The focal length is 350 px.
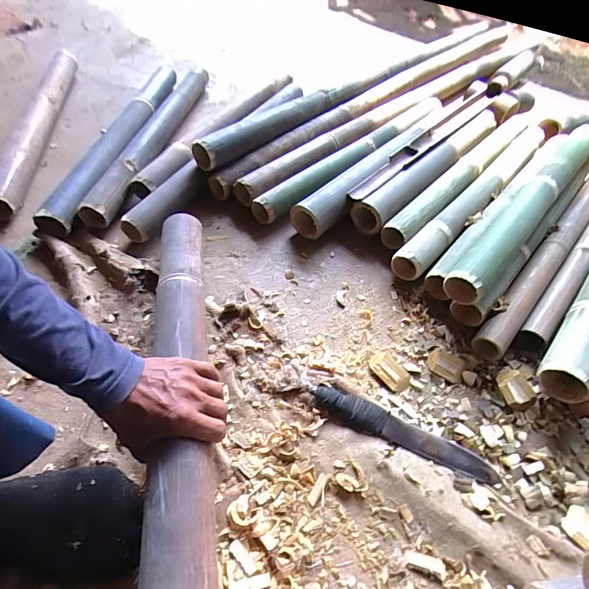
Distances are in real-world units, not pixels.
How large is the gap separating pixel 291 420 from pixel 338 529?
0.456 feet

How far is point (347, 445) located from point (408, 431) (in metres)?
0.088

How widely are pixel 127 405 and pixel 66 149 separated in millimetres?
753

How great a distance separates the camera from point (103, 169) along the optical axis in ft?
2.334

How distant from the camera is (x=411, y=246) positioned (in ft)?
2.111

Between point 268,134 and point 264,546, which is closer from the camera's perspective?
point 264,546

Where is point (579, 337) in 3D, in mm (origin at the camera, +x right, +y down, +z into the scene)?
(414, 62, 513)

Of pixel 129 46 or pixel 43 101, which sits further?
pixel 129 46

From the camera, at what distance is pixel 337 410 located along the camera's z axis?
49.3 cm

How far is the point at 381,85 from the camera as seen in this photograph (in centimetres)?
100.8

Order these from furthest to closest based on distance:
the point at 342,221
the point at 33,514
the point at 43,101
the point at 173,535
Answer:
1. the point at 43,101
2. the point at 342,221
3. the point at 33,514
4. the point at 173,535

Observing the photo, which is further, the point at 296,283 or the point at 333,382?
the point at 296,283

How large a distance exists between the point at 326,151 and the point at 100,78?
0.721 metres

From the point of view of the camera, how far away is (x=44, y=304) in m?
0.338

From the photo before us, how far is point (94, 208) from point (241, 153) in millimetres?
303

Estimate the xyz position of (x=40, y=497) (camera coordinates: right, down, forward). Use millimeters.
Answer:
(-282, 225, 393)

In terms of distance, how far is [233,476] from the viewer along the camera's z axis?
451mm

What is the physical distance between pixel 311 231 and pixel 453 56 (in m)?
1.013

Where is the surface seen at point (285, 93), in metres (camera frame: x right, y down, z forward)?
(-0.024, -0.526, 0.927)

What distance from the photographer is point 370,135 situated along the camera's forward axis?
860 mm

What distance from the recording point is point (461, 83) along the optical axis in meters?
1.101

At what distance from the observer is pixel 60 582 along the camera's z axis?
37.7 centimetres

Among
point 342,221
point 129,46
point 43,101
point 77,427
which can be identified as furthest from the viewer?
point 129,46
